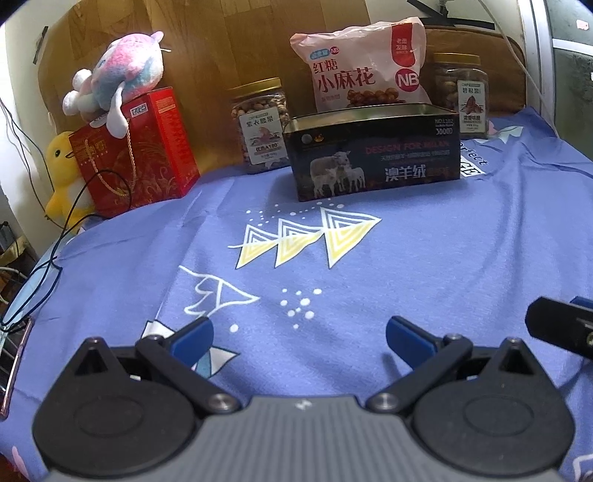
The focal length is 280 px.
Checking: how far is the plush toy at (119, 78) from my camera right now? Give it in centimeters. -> 29 centimeters
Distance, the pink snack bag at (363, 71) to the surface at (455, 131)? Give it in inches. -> 8 inches
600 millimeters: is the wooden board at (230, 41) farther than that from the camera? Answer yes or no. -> no
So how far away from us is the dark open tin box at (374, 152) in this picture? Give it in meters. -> 0.28 meters
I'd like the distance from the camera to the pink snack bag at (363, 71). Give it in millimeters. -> 369 millimeters
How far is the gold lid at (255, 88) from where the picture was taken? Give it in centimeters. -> 37 centimeters
